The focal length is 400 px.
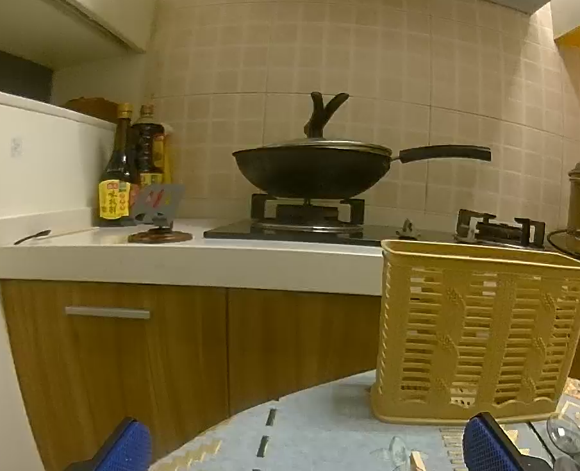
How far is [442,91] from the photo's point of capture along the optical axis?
1.02 m

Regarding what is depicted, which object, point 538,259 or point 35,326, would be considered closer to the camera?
point 538,259

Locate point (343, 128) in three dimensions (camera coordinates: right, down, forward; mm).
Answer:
(142, -296, 1047)

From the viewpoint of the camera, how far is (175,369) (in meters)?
0.52

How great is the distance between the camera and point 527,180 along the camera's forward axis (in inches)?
40.12

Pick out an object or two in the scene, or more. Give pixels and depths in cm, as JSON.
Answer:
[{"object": "tan slotted utensil basket", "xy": [481, 335], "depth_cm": 27.6}]

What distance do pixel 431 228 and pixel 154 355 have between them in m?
0.82

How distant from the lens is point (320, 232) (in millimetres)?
695

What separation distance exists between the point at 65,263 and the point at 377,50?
3.108ft

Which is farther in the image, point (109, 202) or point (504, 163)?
point (504, 163)

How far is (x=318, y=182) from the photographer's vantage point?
705 mm

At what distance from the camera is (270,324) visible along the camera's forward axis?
0.50 metres

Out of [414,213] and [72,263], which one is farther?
[414,213]

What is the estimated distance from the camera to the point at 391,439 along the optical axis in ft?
0.89

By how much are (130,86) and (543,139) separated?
1234mm

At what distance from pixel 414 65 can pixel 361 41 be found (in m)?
0.16

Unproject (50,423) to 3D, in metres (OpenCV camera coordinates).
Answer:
(-0.433, 0.308, 0.547)

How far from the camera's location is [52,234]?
0.63 meters
